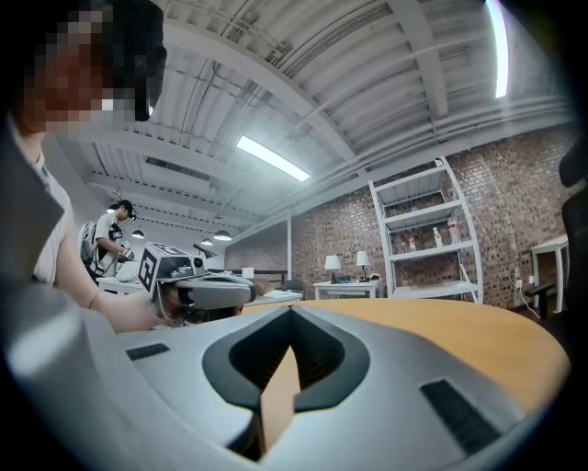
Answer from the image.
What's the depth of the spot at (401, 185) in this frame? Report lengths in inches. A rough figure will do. 55 in
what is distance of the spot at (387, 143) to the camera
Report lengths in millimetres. 1636 mm
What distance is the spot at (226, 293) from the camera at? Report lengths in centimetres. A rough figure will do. 15 cm
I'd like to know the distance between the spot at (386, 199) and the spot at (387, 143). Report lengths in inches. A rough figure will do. 34 in
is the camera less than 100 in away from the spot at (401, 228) yes
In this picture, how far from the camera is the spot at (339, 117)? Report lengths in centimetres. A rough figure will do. 159 cm
